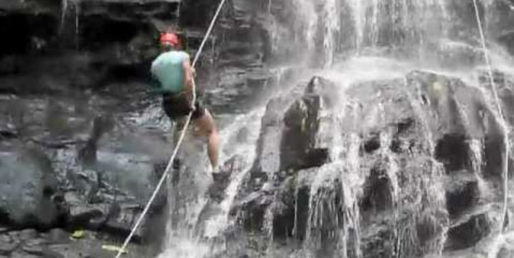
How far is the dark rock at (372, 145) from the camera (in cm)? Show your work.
Edge pixels: (372, 136), (372, 151)
True span ≈ 17.5 cm
Span in the image = 151 - 136 = 15 px
Focal length ≈ 850 px
Depth = focal length * true span / span in the image = 850 * 17.5 / 15 = 991.7 cm
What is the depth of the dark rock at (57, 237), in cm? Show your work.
Edge pixels: (47, 236), (69, 235)
True span ≈ 26.3 cm
Span in the image = sqrt((69 - 47)^2 + (236 - 235)^2) = 22 px
Depth = focal length * true span / span in the image = 850 * 26.3 / 22 = 1016.1 cm
